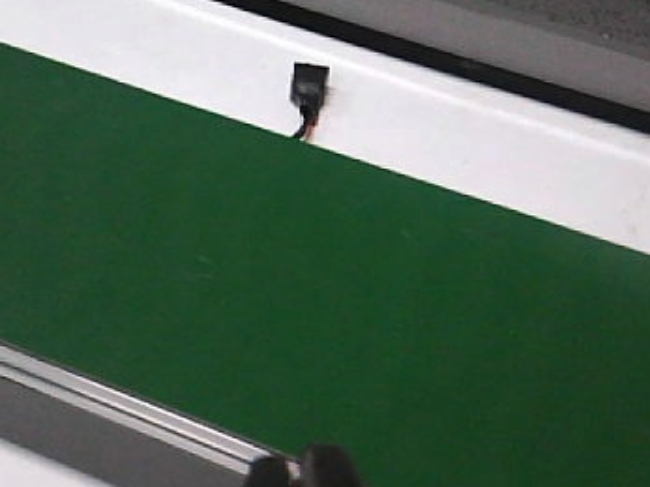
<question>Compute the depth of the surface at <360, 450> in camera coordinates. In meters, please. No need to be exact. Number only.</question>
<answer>0.30</answer>
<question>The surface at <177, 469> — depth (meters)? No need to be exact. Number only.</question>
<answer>0.33</answer>
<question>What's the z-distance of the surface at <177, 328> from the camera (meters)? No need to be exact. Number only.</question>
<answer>0.33</answer>
